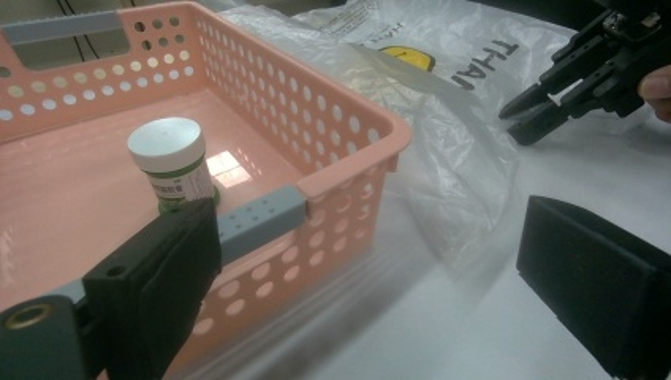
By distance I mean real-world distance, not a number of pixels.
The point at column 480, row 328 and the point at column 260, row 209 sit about 13.5 cm from each other.
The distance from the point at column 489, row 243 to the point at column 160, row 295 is 20.3 cm.
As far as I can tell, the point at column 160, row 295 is 6.3 cm from the camera.
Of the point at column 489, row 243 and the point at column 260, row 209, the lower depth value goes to the point at column 260, row 209.
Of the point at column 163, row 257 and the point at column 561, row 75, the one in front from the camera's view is the point at column 163, row 257.
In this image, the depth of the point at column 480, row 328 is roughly 17.7 cm.
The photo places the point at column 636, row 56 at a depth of 23.3 cm.
